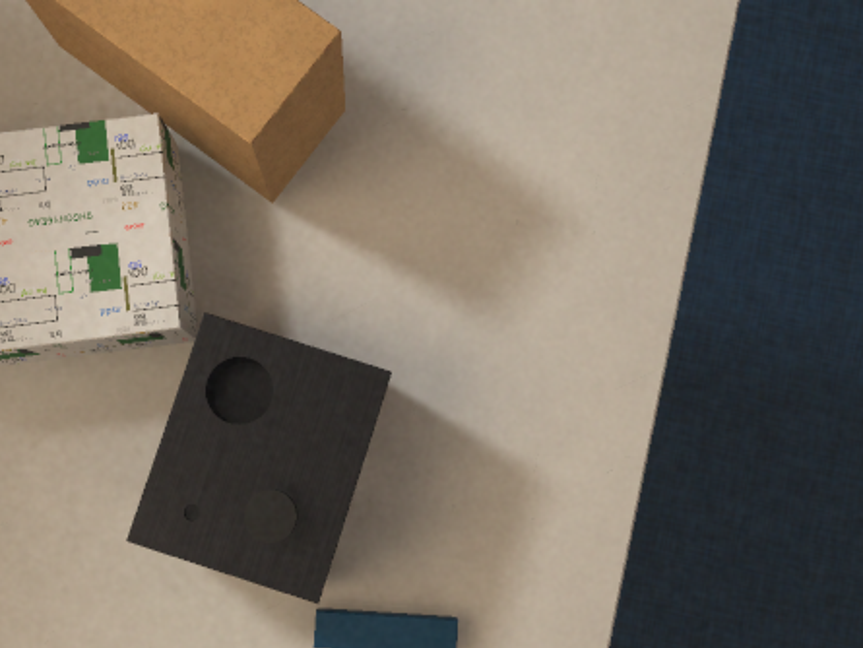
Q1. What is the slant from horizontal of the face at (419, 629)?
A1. 1°

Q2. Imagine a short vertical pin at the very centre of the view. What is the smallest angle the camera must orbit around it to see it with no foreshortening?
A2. 81°

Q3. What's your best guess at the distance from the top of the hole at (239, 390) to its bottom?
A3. 2.9 cm

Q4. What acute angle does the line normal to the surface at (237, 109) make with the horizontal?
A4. 90°

